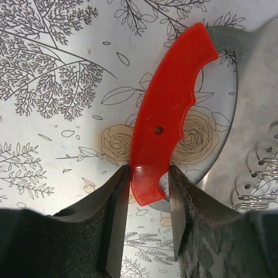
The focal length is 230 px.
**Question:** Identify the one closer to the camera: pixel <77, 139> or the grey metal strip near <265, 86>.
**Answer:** The grey metal strip near <265, 86>.

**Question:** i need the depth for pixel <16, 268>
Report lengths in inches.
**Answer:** 1.2 in.

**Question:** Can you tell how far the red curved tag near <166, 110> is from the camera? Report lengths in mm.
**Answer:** 127 mm.

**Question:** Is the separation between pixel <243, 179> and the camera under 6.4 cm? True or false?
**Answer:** False.

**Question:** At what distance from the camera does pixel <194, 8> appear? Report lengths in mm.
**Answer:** 108 mm.

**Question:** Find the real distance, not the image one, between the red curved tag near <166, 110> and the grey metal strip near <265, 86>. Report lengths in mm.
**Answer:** 57 mm.

